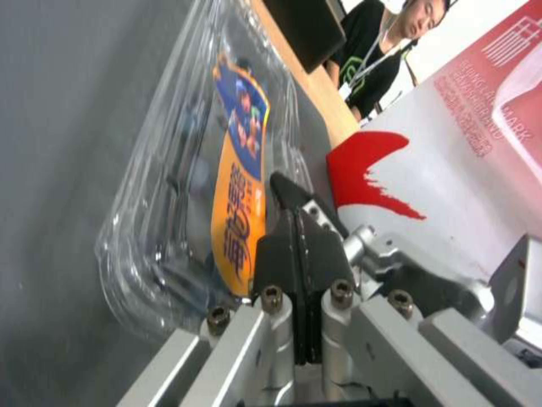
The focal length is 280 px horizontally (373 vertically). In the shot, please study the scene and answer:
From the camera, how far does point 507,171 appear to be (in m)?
0.210

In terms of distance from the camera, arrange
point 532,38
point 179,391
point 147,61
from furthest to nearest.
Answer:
point 532,38
point 147,61
point 179,391

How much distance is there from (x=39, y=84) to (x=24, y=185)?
0.035 meters

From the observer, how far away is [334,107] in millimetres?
562

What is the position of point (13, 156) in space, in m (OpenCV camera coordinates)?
(-0.083, -0.012, 0.089)

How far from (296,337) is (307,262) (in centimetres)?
2.2

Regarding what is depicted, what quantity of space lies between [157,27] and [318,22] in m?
0.318

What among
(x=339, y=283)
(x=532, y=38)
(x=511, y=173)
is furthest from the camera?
(x=532, y=38)

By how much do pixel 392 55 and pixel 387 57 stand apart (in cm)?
3.2

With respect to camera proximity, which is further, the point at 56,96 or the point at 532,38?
the point at 532,38

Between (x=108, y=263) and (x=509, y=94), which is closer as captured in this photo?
(x=108, y=263)

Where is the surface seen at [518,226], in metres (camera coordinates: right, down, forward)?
(0.179, 0.011, 0.194)

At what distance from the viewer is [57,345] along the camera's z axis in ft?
0.263

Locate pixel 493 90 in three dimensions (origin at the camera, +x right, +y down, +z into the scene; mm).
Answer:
(202, -78, 243)

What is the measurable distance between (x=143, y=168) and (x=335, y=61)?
1.671 m

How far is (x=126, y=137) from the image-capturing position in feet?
0.421

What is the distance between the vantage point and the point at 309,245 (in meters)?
0.119

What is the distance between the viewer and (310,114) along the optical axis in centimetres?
38.9

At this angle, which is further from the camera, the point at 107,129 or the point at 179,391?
the point at 107,129

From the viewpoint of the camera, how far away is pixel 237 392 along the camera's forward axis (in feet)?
0.236

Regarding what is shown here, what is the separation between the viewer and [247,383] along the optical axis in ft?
0.252

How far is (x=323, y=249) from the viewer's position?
0.380 feet

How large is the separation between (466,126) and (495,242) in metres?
0.089
